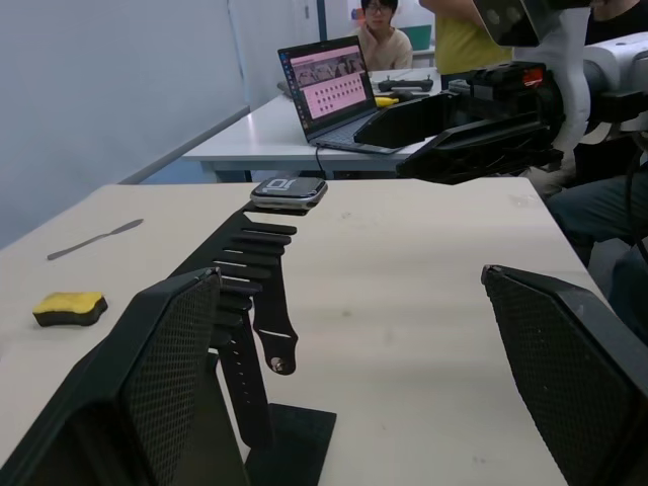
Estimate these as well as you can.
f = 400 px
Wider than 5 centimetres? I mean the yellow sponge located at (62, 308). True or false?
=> false
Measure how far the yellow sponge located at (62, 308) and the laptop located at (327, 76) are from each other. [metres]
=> around 0.825 metres
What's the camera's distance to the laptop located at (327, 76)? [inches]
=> around 39.9 inches
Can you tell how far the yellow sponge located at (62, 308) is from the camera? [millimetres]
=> around 415 millimetres
